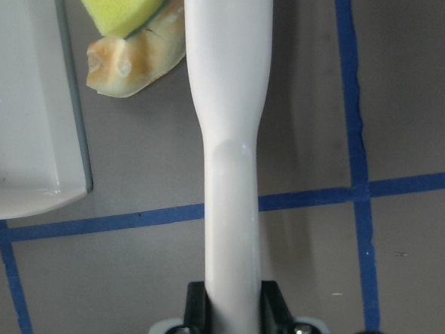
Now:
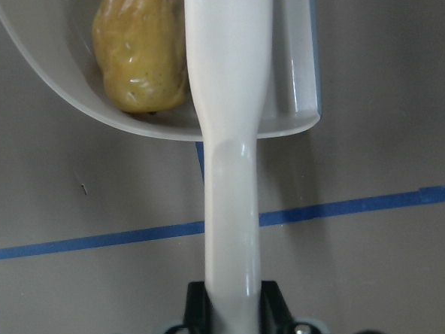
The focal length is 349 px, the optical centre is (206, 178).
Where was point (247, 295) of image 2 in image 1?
moved
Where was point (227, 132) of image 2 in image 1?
moved
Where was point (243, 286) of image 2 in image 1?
moved
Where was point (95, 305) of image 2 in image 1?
out of view
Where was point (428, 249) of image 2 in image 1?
out of view
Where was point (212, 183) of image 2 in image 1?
moved
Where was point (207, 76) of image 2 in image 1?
moved
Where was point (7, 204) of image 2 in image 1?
out of view
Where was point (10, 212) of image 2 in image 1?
out of view
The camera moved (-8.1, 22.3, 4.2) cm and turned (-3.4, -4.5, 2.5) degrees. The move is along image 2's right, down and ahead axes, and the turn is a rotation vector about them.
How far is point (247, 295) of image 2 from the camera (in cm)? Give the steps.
In image 1: it moved, so can't triangulate
Estimated depth ≈ 13.8 cm
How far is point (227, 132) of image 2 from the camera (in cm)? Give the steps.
In image 1: it moved, so can't triangulate
Estimated depth ≈ 14.5 cm
